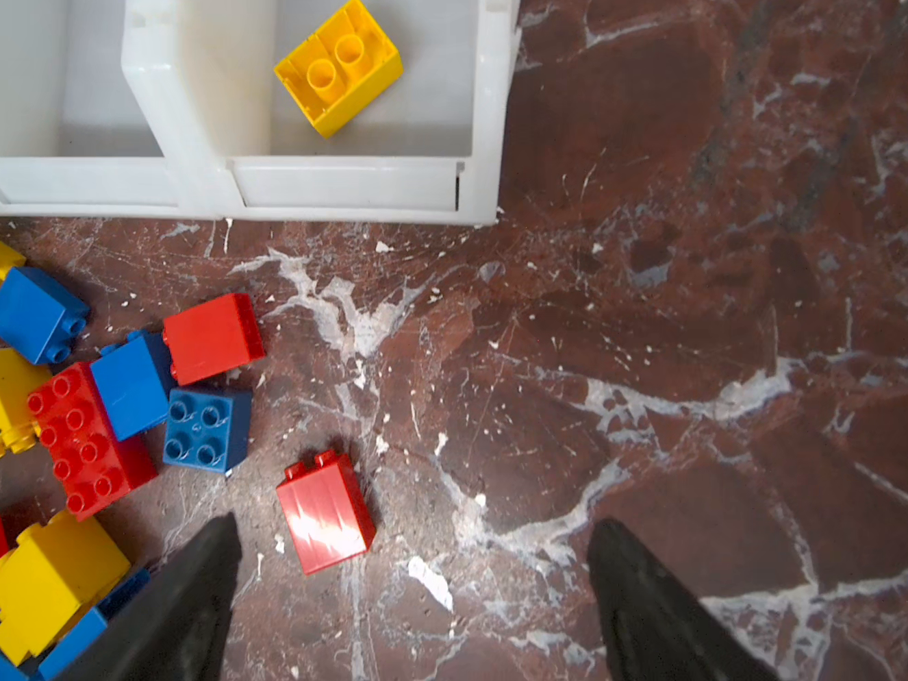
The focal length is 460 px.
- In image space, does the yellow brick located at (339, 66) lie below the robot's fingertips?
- no
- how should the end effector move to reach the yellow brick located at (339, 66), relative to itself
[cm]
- left 2.9 cm, up 7.1 cm and forward 16.6 cm
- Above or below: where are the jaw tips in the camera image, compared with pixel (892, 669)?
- above
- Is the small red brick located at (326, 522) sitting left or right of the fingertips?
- left
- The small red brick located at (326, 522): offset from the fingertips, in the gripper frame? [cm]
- left 3.5 cm, down 9.7 cm and forward 7.5 cm
